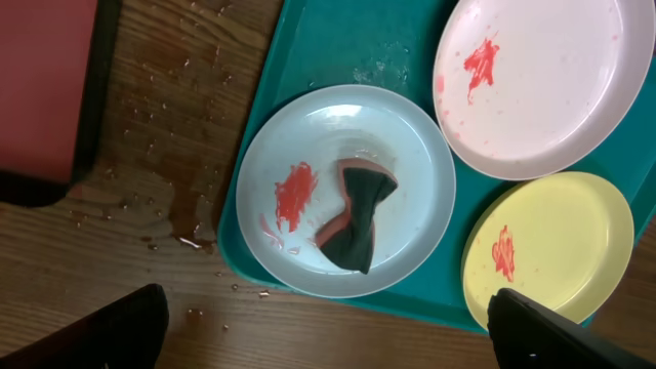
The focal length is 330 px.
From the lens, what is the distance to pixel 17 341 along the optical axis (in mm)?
290

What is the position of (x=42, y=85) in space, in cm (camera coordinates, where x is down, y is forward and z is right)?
(-7.1, 23.5, -20.4)

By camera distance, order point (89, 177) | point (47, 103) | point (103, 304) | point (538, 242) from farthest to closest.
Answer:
1. point (538, 242)
2. point (103, 304)
3. point (89, 177)
4. point (47, 103)

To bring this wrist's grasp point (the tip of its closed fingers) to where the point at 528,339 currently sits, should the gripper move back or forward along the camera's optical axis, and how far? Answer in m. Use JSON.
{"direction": "back", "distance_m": 0.017}

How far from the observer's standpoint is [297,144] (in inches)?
10.95

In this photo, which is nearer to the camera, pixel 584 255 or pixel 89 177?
pixel 89 177

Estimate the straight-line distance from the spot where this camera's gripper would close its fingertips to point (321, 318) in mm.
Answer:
255

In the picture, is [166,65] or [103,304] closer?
[166,65]

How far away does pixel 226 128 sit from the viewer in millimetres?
269

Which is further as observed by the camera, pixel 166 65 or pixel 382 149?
pixel 382 149

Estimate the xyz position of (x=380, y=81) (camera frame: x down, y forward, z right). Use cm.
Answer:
(-8.6, 27.4, 4.3)

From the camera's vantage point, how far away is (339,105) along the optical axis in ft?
0.88

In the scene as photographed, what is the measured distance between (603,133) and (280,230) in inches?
11.86

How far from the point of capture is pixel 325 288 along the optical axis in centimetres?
30.3

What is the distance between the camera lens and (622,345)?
408mm

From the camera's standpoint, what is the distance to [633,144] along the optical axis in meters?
0.33

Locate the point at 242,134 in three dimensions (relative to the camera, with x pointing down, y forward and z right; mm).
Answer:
(-41, 272, -71)

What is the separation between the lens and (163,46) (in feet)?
0.81

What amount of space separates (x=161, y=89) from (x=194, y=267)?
15.2 cm

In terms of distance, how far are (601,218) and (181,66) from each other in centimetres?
43.0

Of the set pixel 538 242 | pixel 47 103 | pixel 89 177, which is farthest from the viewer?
pixel 538 242

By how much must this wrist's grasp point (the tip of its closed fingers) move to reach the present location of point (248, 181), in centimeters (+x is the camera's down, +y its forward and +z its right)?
(-3.7, 18.0, -6.5)

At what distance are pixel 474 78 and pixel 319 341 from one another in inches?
11.32

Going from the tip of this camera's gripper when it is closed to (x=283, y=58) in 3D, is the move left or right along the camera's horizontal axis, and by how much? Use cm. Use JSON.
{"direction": "left", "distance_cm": 3.5}

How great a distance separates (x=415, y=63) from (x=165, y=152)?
0.22 m

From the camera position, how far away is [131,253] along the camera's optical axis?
284 mm

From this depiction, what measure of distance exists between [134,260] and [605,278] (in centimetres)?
48.2
